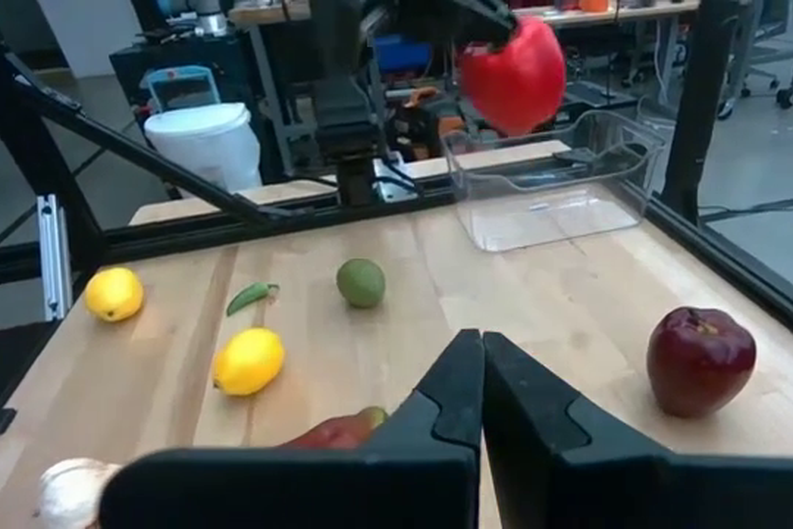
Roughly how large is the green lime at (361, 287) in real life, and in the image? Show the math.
Physical span ≈ 5.1 cm
Edges: (361, 259), (361, 307)
Apparent span = 307 - 259 = 48 px
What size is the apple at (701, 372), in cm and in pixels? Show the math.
Physical span ≈ 7.8 cm
Edges: (701, 309), (701, 415)
Apparent span = 415 - 309 = 106 px
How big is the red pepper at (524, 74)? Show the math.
Physical span ≈ 7.4 cm
Edges: (473, 103), (561, 54)
Apparent span = √((561 - 473)² + (103 - 54)²) = 101 px
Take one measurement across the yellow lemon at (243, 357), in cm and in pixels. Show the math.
Physical span ≈ 4.8 cm
Edges: (228, 342), (268, 382)
Apparent span = √((268 - 228)² + (382 - 342)²) = 57 px
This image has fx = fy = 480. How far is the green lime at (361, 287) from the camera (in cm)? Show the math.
Depth = focal length · physical span / apparent span = 480 · 5.1 / 48 = 51.0 cm
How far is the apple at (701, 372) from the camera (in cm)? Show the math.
Depth = focal length · physical span / apparent span = 480 · 7.8 / 106 = 35.3 cm
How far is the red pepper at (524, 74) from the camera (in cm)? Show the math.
Depth = focal length · physical span / apparent span = 480 · 7.4 / 101 = 35.2 cm
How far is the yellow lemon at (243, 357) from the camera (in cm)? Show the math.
Depth = focal length · physical span / apparent span = 480 · 4.8 / 57 = 40.4 cm
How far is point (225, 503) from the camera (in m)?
0.036
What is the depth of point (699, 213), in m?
2.258
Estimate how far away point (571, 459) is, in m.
0.056
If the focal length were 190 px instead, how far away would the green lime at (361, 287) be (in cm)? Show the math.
Depth = focal length · physical span / apparent span = 190 · 5.1 / 48 = 20.2 cm
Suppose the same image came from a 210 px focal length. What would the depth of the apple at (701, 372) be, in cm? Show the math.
Depth = focal length · physical span / apparent span = 210 · 7.8 / 106 = 15.5 cm
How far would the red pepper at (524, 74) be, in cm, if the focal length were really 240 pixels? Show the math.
Depth = focal length · physical span / apparent span = 240 · 7.4 / 101 = 17.6 cm
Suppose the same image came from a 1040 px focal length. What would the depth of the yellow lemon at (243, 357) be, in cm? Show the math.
Depth = focal length · physical span / apparent span = 1040 · 4.8 / 57 = 87.6 cm
